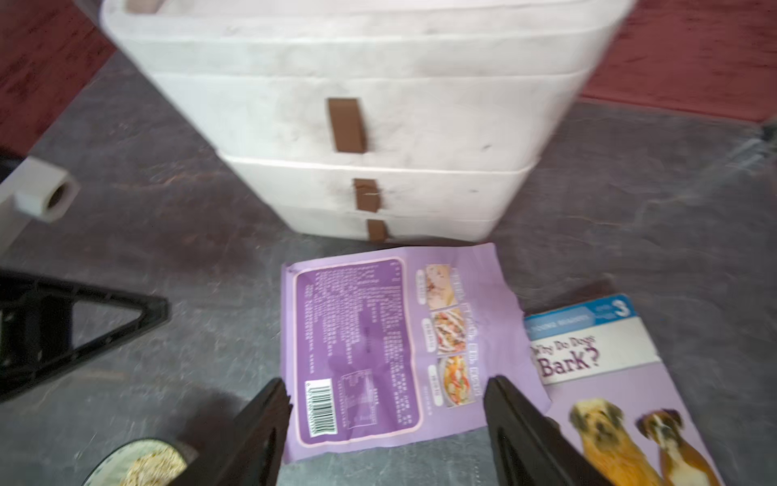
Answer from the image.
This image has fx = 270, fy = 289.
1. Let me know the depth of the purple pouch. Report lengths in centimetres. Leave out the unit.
26
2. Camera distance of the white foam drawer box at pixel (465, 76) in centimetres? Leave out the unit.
14
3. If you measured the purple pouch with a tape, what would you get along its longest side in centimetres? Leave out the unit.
24
